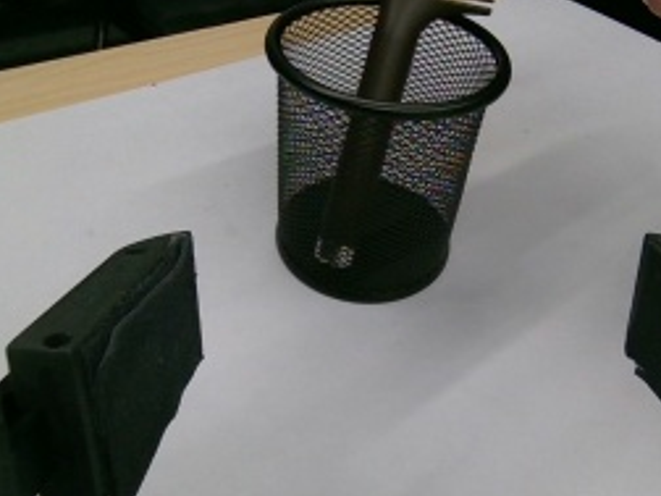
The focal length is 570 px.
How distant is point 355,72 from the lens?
0.260 metres

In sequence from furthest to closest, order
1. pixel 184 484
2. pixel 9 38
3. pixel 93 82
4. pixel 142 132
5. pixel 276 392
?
pixel 9 38, pixel 93 82, pixel 142 132, pixel 276 392, pixel 184 484

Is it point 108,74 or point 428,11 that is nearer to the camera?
point 428,11

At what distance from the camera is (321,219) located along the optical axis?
229 millimetres

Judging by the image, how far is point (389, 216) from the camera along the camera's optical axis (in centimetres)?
21.9

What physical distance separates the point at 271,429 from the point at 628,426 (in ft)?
0.451

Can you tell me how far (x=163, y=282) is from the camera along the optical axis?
0.089 metres

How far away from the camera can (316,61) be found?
24.8 centimetres

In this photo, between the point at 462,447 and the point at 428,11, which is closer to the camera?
the point at 462,447

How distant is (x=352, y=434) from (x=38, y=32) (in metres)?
1.921

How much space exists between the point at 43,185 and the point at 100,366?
255 mm

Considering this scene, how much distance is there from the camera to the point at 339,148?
7.88 inches

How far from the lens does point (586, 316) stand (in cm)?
25.0

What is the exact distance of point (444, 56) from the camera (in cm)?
24.3

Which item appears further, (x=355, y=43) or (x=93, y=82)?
(x=93, y=82)

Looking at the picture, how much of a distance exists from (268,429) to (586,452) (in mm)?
118

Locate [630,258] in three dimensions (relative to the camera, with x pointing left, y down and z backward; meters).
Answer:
(-0.154, 0.005, -0.279)

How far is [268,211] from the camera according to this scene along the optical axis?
292mm

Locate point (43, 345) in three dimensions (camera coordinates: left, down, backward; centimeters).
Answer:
(3.4, 1.2, -7.0)

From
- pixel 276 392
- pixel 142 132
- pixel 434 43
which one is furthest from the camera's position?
pixel 142 132

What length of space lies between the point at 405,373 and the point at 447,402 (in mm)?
20

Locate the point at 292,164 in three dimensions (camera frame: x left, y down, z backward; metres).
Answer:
(0.014, -0.032, -0.223)
